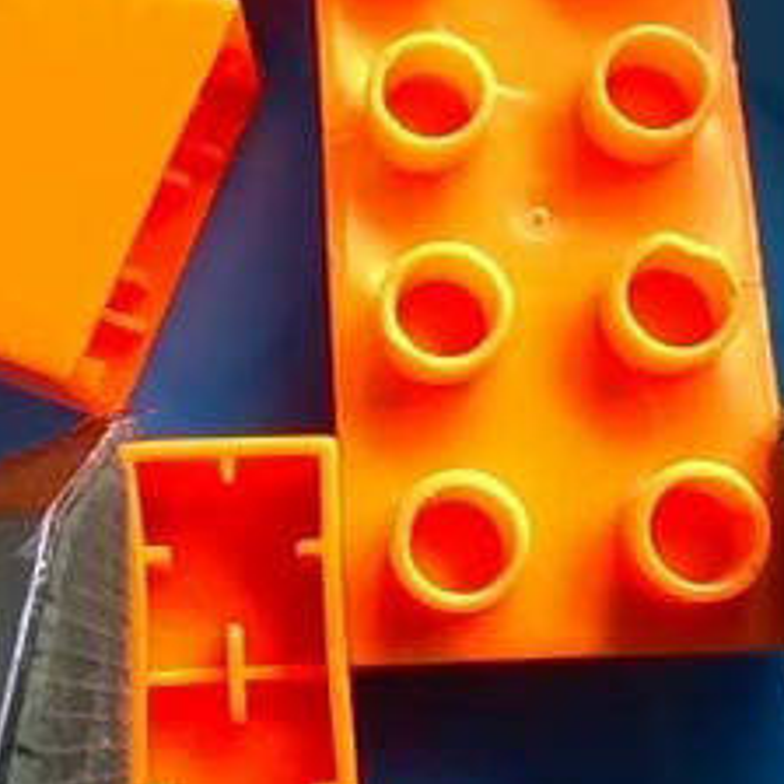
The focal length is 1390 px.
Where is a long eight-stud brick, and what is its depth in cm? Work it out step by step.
Pixel: (544, 239)
Opposite edges: (325, 257), (759, 236)
Span in the image = √((759 − 325)² + (257 − 236)²) = 435 px
Physical span ≈ 3.1 cm
Distance from the camera = focal length × physical span / span in the image = 1390 × 3.1 / 435 = 9.9 cm
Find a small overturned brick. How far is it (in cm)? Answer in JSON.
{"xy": [236, 673], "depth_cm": 9.4}
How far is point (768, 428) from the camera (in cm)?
9.5
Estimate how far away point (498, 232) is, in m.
0.10
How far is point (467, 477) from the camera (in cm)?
9.2
